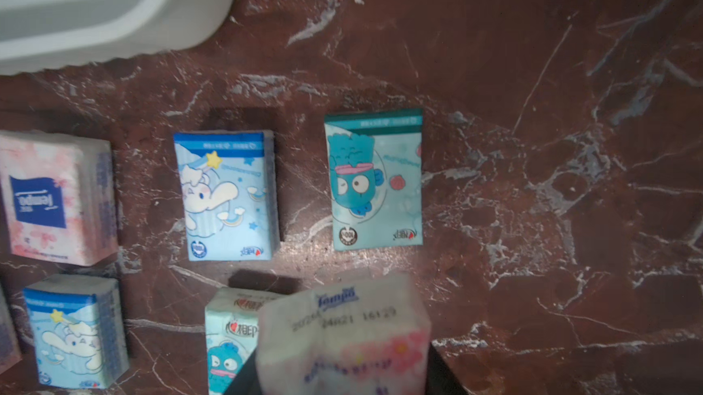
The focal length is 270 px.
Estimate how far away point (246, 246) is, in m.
0.17
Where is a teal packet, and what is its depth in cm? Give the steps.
Pixel: (372, 142)
Edges: (372, 113), (382, 247)
Size in the image = sqrt((382 - 372)**2 + (247 - 113)**2) = 134 px
Actual size ~ 7.0 cm
Distance = focal length * actual size / size in the image = 270 * 7.0 / 134 = 14.1 cm
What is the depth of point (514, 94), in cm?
16.2
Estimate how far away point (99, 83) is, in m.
0.18
